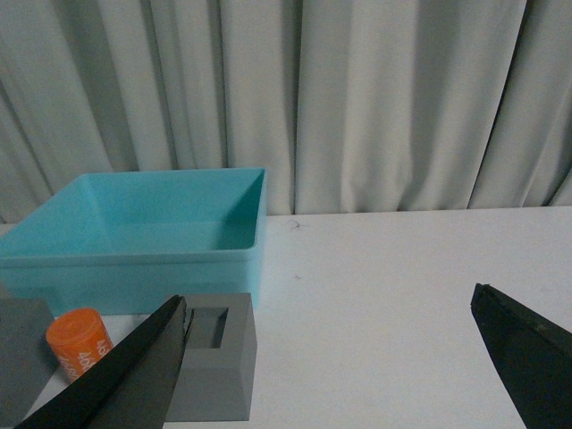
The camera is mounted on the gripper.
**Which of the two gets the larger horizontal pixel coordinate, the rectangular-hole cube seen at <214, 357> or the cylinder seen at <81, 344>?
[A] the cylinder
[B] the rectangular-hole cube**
[B]

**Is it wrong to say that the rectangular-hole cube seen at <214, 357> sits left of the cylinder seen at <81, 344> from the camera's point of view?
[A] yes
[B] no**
[A]

